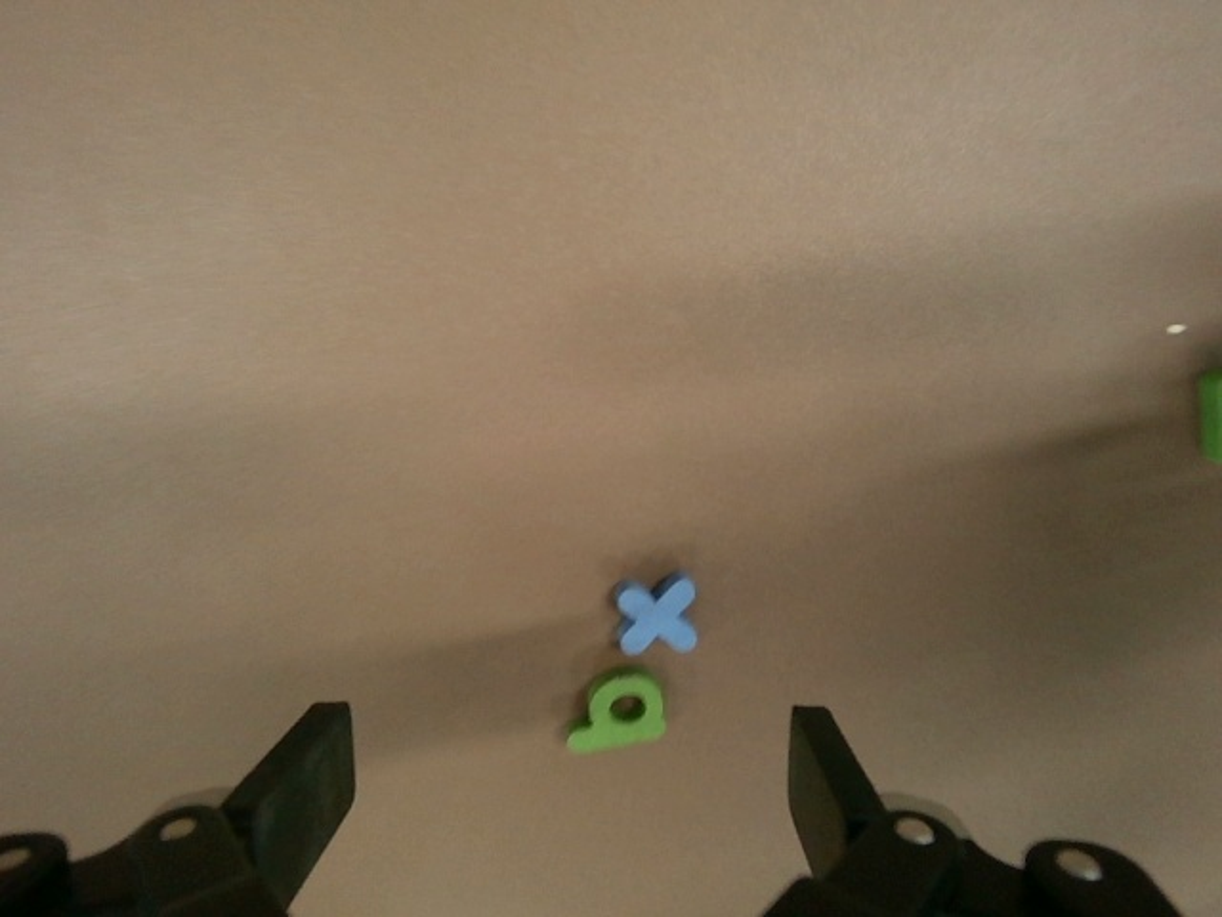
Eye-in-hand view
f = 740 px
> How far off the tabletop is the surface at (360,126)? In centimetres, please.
0.0 centimeters
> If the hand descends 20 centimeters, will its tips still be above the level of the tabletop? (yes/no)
no
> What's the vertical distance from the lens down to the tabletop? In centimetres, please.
21.9 centimeters
